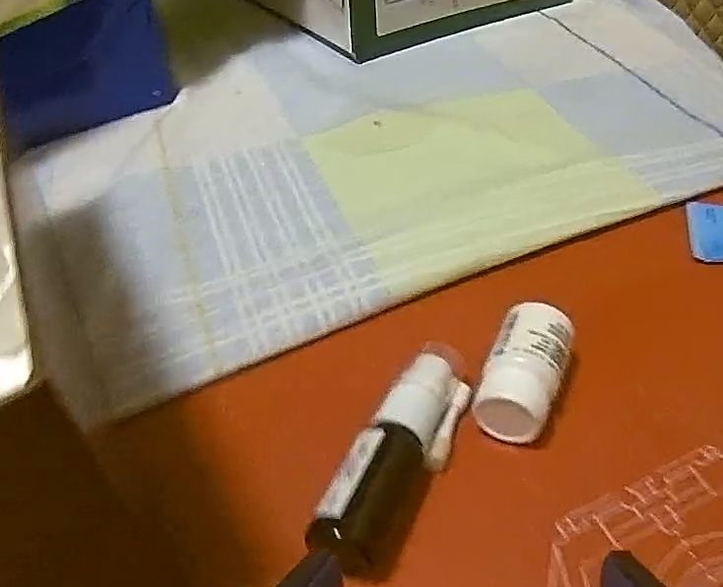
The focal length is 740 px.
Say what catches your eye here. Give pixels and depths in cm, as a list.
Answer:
- white pill bottle (528, 371): 24.3 cm
- checked cloth (448, 174): 37.0 cm
- dark spray bottle (381, 470): 22.5 cm

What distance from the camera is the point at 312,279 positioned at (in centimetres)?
31.9

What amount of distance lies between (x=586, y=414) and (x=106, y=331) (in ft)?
0.666

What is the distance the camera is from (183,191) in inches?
15.03

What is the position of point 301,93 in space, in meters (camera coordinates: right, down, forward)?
(-0.039, -0.126, 0.449)

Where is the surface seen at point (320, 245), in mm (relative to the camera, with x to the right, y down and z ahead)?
(-19, -22, 336)

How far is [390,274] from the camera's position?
12.49 inches

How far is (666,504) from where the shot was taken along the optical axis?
8.86 inches

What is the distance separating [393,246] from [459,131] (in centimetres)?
10.6

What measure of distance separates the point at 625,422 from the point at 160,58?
1.163 ft

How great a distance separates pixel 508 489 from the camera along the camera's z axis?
0.781 ft

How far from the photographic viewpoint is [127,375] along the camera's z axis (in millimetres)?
290

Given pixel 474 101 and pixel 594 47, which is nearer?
pixel 474 101

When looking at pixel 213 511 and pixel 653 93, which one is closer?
pixel 213 511

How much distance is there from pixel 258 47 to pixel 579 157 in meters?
0.256

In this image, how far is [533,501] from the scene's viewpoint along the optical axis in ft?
0.765

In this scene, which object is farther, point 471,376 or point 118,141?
point 118,141

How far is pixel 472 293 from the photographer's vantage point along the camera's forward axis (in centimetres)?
31.2
